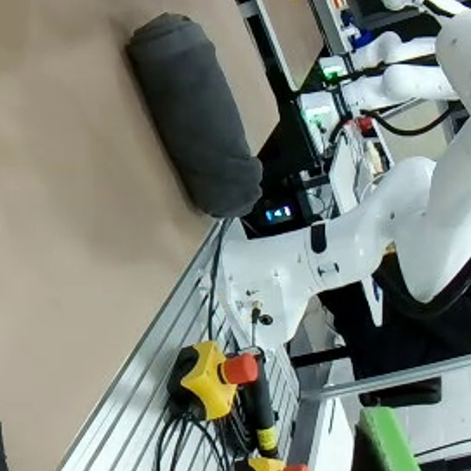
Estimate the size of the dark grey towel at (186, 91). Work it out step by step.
Physical size ≈ 20.9 cm
Edge pixels: (157, 18), (235, 215)
Apparent size = √((235 - 157)² + (215 - 18)²) = 212 px
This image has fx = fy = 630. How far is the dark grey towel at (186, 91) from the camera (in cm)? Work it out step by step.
Depth = focal length × physical size / apparent size = 630 × 20.9 / 212 = 62.1 cm
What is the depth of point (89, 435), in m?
0.634
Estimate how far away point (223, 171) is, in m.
0.604
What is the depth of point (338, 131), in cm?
218.5
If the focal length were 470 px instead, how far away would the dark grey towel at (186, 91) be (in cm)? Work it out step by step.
Depth = focal length × physical size / apparent size = 470 × 20.9 / 212 = 46.3 cm
